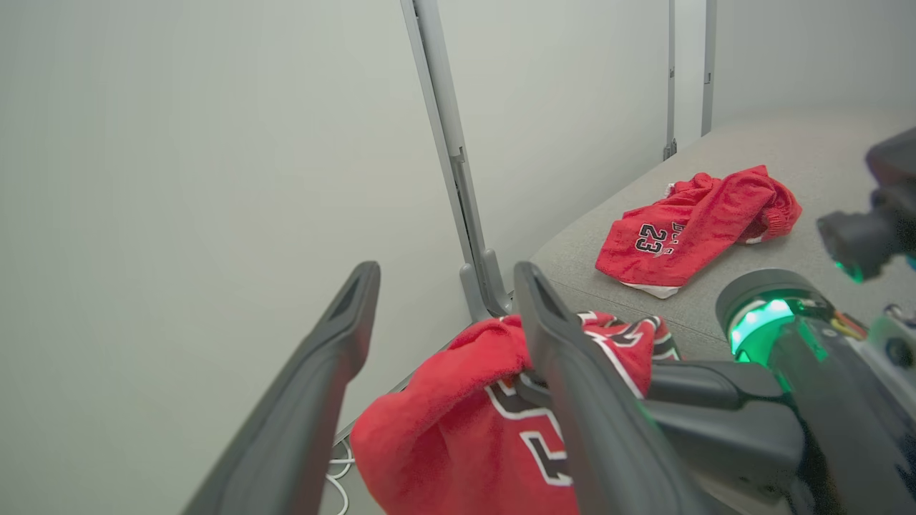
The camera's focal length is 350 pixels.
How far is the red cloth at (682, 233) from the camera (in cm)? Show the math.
Real size: about 23.2 cm
Edge pixels: (607, 274), (779, 182)
Apparent size = sqrt((779 - 607)^2 + (274 - 182)^2) = 195 px
Depth = focal length * real size / apparent size = 350 * 23.2 / 195 = 41.6 cm
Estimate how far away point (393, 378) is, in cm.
75.9
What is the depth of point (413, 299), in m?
0.753
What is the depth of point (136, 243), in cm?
44.1
